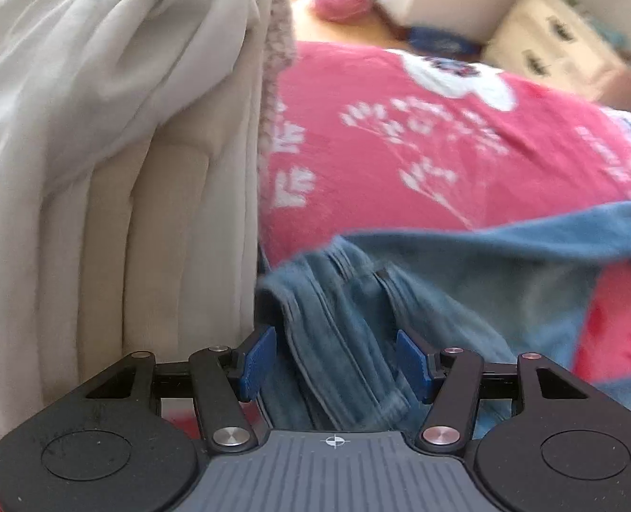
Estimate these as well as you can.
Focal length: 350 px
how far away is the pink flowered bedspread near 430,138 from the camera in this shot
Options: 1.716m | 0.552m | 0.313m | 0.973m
0.313m
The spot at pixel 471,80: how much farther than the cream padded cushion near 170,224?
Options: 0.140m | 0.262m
0.262m
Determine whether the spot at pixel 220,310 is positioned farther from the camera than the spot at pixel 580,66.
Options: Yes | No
No
